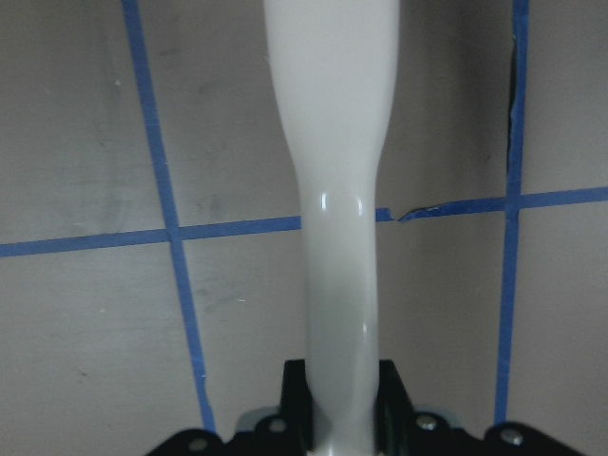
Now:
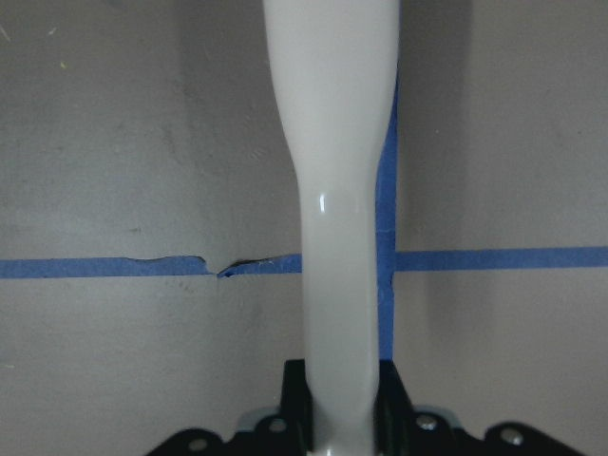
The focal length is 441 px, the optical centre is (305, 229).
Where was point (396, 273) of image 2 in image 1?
[521, 210]
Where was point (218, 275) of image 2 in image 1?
[398, 221]
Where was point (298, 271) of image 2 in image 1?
[454, 213]
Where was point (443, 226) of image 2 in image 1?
[552, 175]
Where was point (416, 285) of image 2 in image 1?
[534, 217]
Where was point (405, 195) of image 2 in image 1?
[527, 155]
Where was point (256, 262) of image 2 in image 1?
[426, 209]
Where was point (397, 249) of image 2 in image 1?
[521, 193]
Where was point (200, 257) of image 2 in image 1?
[387, 209]
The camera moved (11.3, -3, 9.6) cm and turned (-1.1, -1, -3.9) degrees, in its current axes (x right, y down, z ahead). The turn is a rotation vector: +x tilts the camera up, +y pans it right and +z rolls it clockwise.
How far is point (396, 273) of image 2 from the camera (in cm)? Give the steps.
Match in image 1: (521, 210)
Lens distortion: small
Corrected for the turn = (521, 210) rotated by (1.1, 1, 3.9) degrees = (532, 216)
Shift in x = 532 − 396 = 136 px
Pixels from centre = 532 − 305 = 227 px
Depth = (focal length × move right − pixels from centre × move ahead) ÷ shift = (441 × 11.3 − 227 × 9.6) ÷ 136 = (4983.3 − 2179.2) ÷ 136 = 2804.1 ÷ 136 = 20.6 cm
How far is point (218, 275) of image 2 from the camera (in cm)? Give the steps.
Match in image 1: (398, 221)
Lens distortion: small
Corrected for the turn = (398, 221) rotated by (1.1, 1, 3.9) degrees = (407, 219)
Shift in x = 407 − 218 = 189 px
Pixels from centre = 407 − 305 = 102 px
Depth = (focal length × move right − pixels from centre × move ahead) ÷ shift = (441 × 11.3 − 102 × 9.6) ÷ 189 = (4983.3 − 979.2) ÷ 189 = 4004.1 ÷ 189 = 21.2 cm
